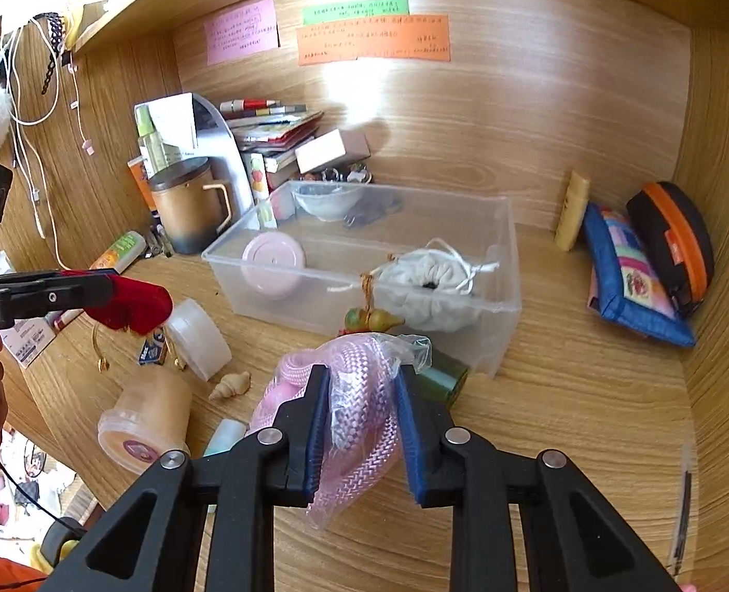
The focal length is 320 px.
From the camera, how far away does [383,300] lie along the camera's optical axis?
21.8cm

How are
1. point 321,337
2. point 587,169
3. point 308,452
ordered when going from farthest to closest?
1. point 587,169
2. point 321,337
3. point 308,452

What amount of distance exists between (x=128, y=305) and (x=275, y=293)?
4.88 inches

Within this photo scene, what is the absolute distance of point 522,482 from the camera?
6.3 cm

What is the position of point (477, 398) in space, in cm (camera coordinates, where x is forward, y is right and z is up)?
(22.4, 8.6, -7.7)

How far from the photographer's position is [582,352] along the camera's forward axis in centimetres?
24.2

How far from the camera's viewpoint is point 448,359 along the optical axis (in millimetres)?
211

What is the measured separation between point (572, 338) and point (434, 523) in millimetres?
207

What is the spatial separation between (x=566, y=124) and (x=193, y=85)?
59.7cm

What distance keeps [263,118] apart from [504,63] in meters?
0.321

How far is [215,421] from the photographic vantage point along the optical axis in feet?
0.721

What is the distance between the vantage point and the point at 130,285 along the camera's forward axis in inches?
5.93

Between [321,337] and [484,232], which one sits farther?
[484,232]

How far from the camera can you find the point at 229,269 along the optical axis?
10.10 inches

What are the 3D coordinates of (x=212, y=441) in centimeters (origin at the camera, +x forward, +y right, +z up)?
(19.2, -10.7, -10.3)

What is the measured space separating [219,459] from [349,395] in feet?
0.179

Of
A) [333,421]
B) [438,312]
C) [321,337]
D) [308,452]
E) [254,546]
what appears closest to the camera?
[254,546]

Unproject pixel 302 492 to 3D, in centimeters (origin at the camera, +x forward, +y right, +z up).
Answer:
(6.5, -1.4, -4.6)

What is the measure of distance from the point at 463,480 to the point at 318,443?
1.55 inches

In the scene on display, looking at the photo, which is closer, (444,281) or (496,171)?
(444,281)

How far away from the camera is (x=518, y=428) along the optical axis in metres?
0.201

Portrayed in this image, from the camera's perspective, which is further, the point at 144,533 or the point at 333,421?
the point at 333,421

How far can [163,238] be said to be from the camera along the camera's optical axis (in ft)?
1.434
